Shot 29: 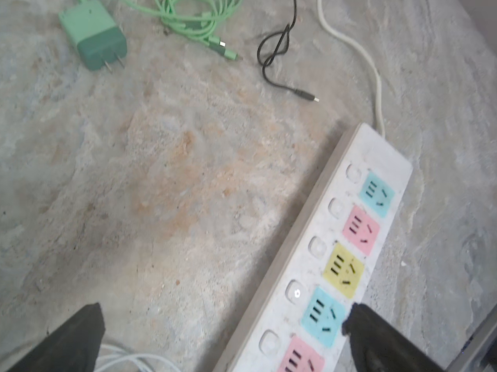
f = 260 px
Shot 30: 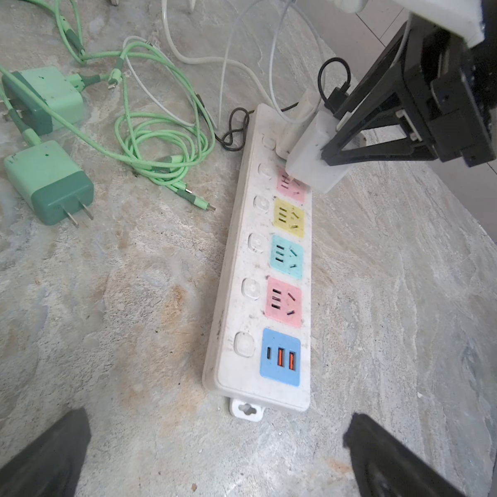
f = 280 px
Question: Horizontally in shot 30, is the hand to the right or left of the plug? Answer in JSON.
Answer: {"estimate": "right"}

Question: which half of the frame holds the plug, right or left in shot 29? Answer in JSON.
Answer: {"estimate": "left"}

